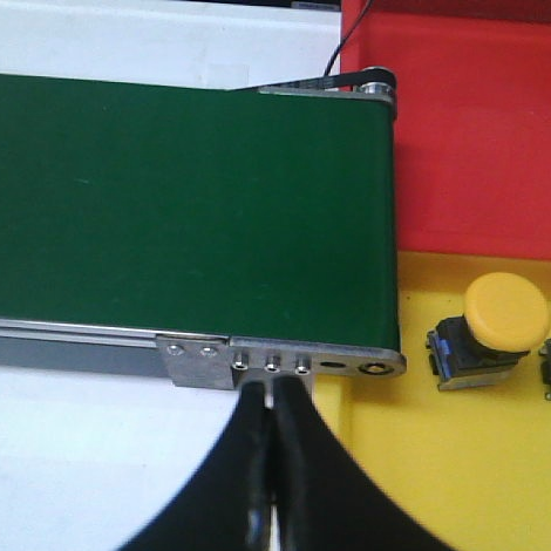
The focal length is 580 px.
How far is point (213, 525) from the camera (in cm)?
6.7
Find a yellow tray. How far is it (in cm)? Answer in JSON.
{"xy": [517, 475], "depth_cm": 29.7}
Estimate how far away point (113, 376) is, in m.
0.322
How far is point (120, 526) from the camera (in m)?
0.286
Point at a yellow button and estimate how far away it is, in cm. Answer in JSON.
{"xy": [507, 310], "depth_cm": 25.9}
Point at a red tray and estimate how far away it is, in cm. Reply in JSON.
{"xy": [522, 123], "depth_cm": 41.1}
